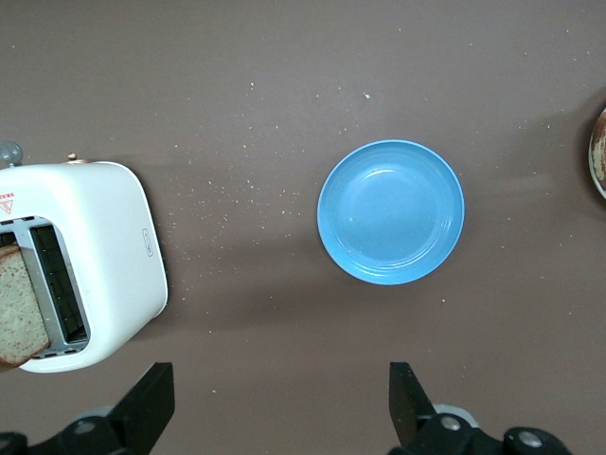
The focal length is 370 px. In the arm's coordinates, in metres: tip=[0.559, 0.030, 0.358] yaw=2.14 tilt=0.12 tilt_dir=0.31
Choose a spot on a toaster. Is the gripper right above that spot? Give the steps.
Toaster: at (77, 215)
Spot straight below the gripper: (306, 222)
Error right in the image ~ -0.225 m
Error up in the image ~ 0.041 m
Image right, in the arm's axes = (cos(yaw), sin(yaw)) = (cos(2.14), sin(2.14)) = (-0.539, 0.842)
Image up, in the arm's axes = (-sin(yaw), cos(yaw)) = (-0.842, -0.539)
Move = error right * image right + error up * image up = -0.225 * (-0.539, 0.842) + 0.041 * (-0.842, -0.539) = (0.087, -0.212) m
Goal = tip + move = (0.559, 0.030) + (0.087, -0.212) = (0.646, -0.182) m
Length of the move = sqrt(0.087**2 + (-0.212)**2) = 0.229 m
Lined up (within 0.02 m)? 0.229 >= 0.02, so no
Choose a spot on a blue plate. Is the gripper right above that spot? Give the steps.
Blue plate: at (392, 204)
Spot straight below the gripper: (306, 222)
Error right in the image ~ 0.120 m
Error up in the image ~ 0.024 m
Image right, in the arm's axes = (cos(yaw), sin(yaw)) = (cos(2.14), sin(2.14)) = (-0.539, 0.842)
Image up, in the arm's axes = (-sin(yaw), cos(yaw)) = (-0.842, -0.539)
Move = error right * image right + error up * image up = 0.120 * (-0.539, 0.842) + 0.024 * (-0.842, -0.539) = (-0.085, 0.088) m
Goal = tip + move = (0.559, 0.030) + (-0.085, 0.088) = (0.474, 0.118) m
Length of the move = sqrt((-0.085)**2 + 0.088**2) = 0.122 m
Lined up (within 0.02 m)? 0.122 >= 0.02, so no
